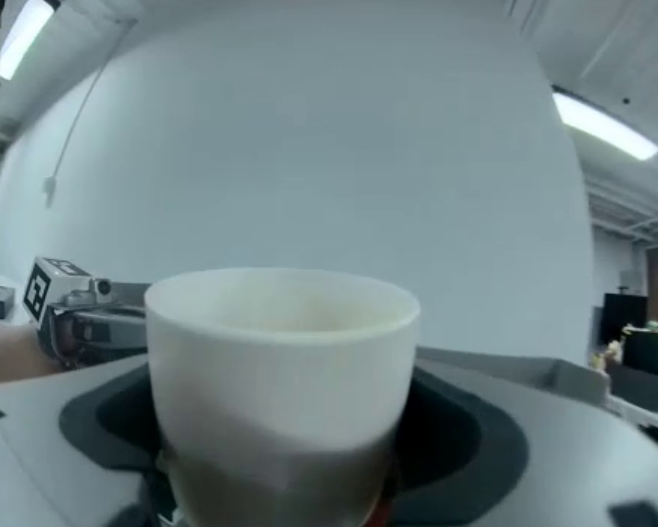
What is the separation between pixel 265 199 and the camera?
561 millimetres

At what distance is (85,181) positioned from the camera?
0.615 meters

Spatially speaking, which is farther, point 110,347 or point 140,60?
point 140,60

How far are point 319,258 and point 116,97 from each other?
1314 millimetres

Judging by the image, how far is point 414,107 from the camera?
508mm

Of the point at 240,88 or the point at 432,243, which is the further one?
the point at 240,88

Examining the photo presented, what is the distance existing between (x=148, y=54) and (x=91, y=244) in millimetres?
1048

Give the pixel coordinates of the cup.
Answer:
(283, 381)

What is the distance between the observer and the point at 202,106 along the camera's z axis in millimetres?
609

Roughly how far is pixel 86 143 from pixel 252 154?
3.296ft

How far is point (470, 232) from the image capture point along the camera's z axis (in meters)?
0.459

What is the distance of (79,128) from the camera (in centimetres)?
65.9

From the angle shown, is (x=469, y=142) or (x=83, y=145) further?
(x=83, y=145)

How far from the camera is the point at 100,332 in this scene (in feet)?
0.471

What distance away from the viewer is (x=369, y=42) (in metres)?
0.545

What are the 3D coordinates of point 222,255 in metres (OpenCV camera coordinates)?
(-0.286, -0.020, 0.566)

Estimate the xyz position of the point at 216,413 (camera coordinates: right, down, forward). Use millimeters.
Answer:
(-30, 44, 54)
